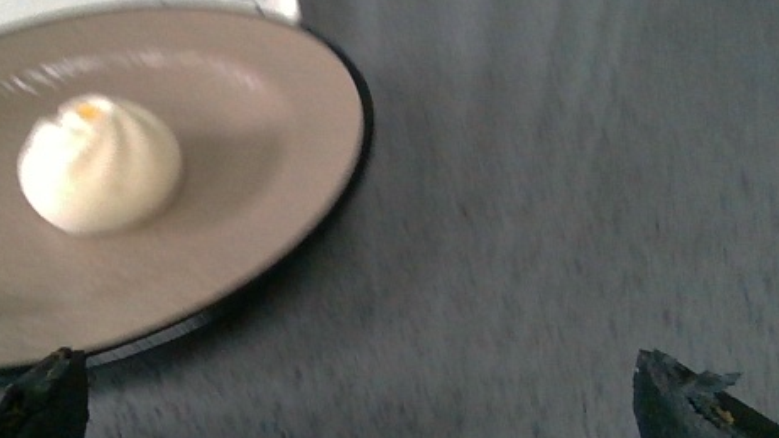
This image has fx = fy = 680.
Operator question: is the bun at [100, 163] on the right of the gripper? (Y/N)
N.
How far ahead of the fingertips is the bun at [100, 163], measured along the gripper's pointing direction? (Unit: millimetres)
The forward distance from the fingertips along the gripper's axis to the bun at [100, 163] is 134 mm.
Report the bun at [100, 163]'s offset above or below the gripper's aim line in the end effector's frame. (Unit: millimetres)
The up/down move of the end effector in its own frame that lines it up with the bun at [100, 163] is 30 mm down.
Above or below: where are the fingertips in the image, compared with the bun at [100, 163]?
The fingertips appear below the bun at [100, 163] in the image.
